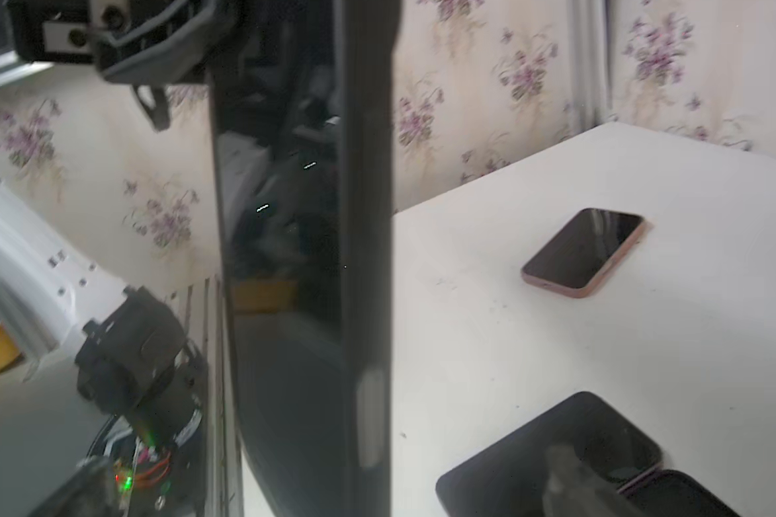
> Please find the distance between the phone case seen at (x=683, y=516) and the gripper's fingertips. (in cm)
30.2
